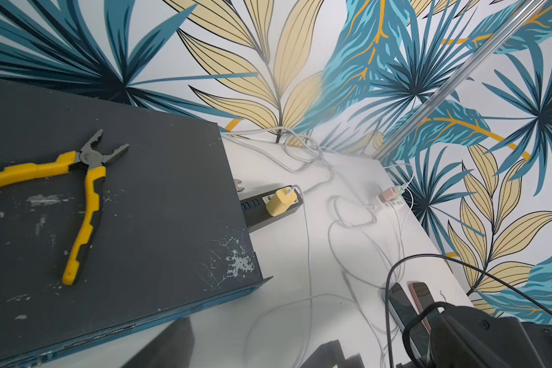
> How far should you strafe to line up with the dark box seen at <149, 214>?
20.2cm to the left
> In the direction the gripper is pointing, how far off is the dark box seen at <149, 214>?
19.8cm
